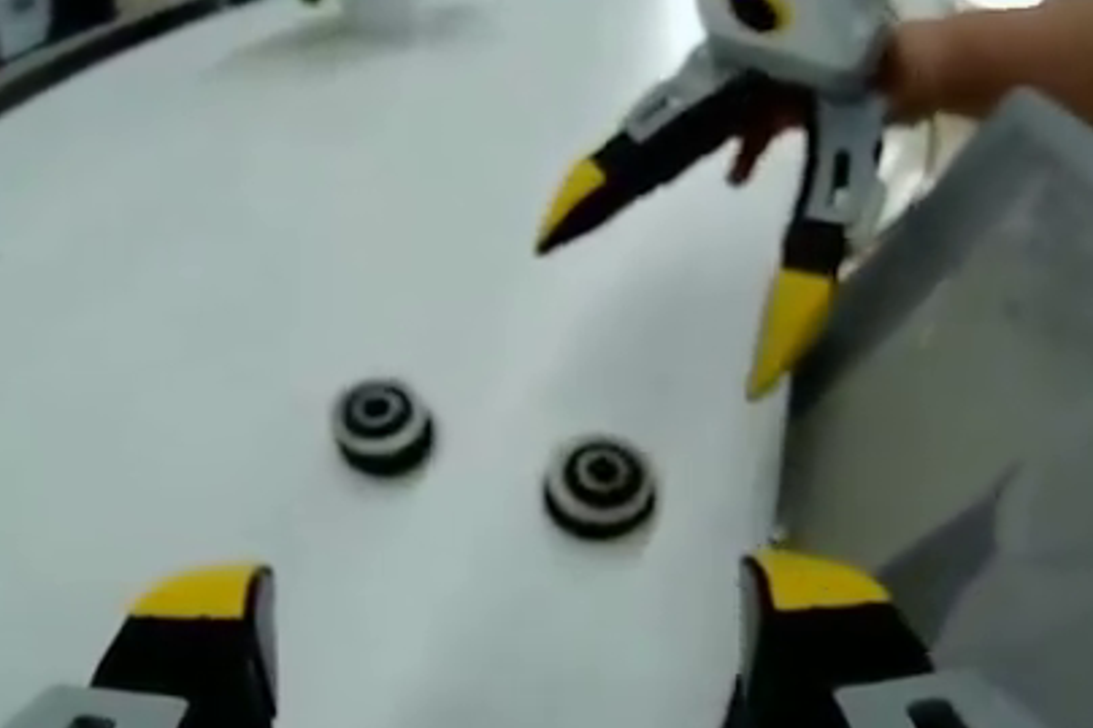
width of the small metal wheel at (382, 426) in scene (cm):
4.1
